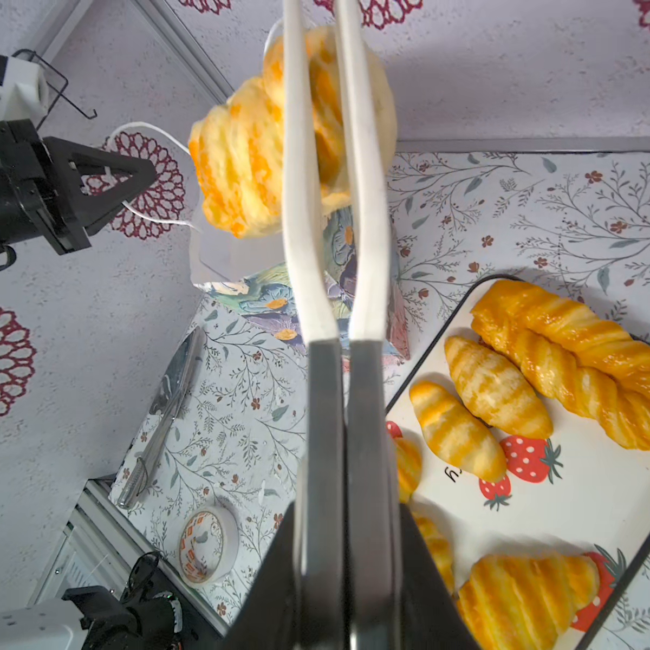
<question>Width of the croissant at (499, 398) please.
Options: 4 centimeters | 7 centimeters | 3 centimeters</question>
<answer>7 centimeters</answer>
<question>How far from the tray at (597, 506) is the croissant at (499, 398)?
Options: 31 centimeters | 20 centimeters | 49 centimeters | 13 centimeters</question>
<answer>13 centimeters</answer>
